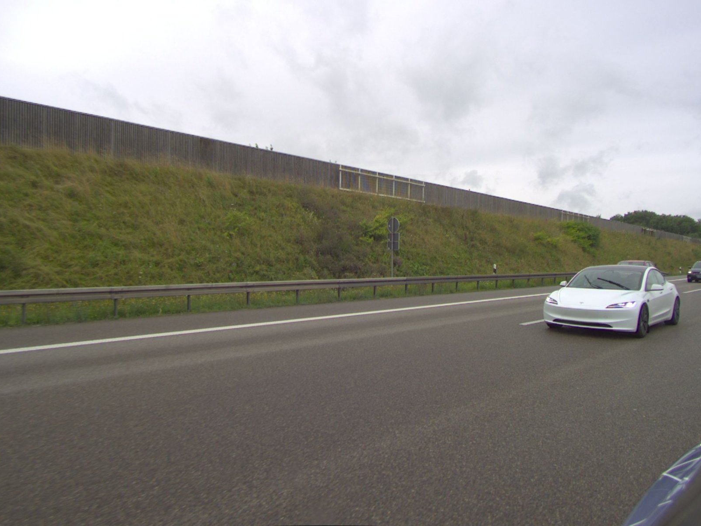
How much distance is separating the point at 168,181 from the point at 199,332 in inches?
595

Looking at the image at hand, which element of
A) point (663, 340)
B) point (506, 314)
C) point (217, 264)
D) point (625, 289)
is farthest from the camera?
point (217, 264)

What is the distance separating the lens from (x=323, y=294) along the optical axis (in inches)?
660

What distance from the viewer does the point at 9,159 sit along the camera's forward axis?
17.3 m

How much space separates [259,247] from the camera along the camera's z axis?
1996cm

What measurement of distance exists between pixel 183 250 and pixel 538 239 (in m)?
37.0

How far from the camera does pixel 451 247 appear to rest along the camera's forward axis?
31.3 meters

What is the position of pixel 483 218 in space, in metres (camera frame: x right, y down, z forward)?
(12.51, -4.10, 41.99)

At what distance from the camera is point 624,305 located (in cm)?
889

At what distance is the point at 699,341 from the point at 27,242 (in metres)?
18.4

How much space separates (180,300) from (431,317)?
750cm

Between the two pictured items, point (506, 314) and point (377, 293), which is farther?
point (377, 293)

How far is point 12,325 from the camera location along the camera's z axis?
951 centimetres

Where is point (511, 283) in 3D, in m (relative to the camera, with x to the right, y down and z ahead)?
(9.53, 1.19, 26.43)

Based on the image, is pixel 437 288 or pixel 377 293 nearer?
pixel 377 293

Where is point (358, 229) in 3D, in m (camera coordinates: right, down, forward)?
(0.43, -1.93, 25.80)

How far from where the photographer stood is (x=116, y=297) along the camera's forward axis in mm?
11160

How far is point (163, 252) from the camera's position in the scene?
665 inches

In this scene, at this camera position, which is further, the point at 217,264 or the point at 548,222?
the point at 548,222

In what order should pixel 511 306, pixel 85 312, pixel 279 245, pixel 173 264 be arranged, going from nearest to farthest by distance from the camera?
pixel 85 312, pixel 511 306, pixel 173 264, pixel 279 245

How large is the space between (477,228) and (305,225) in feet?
64.4

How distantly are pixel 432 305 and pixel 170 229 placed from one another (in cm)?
1107

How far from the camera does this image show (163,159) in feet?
74.6
